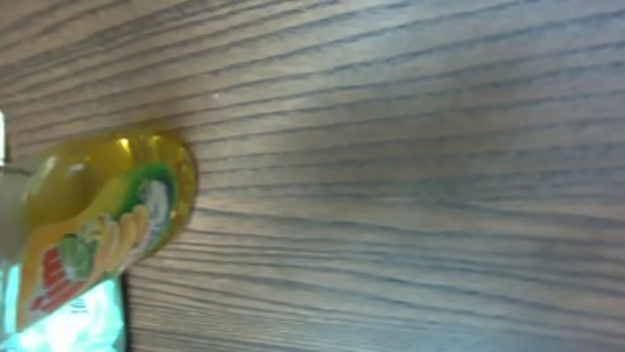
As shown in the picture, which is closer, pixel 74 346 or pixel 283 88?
pixel 283 88

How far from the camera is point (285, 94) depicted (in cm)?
22.5

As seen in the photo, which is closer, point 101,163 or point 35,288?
point 35,288

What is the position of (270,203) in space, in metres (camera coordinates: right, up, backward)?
(-0.019, -0.012, -0.237)

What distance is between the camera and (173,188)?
223 millimetres

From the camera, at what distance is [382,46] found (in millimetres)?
212

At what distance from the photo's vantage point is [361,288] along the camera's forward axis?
0.234 meters

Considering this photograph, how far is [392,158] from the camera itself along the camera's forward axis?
0.219 m

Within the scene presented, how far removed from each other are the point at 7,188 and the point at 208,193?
4.10 inches

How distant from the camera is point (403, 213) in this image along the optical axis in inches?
8.78

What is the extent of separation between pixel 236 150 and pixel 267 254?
0.049 m

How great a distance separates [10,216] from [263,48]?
122 mm

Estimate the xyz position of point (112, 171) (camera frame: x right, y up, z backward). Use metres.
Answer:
(-0.073, 0.002, -0.187)

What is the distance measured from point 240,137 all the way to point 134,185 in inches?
2.22

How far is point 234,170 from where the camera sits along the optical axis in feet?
0.780

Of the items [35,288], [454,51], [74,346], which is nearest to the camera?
[35,288]

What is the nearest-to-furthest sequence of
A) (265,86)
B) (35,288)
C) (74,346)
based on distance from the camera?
(35,288)
(265,86)
(74,346)

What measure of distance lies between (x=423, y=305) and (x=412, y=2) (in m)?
0.119

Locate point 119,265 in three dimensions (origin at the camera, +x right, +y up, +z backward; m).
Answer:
(-0.074, -0.034, -0.195)

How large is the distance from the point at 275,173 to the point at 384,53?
0.215 ft

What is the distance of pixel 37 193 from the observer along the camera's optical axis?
6.13 inches

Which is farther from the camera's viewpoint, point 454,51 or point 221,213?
point 221,213

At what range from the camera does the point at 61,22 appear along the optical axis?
0.244 metres
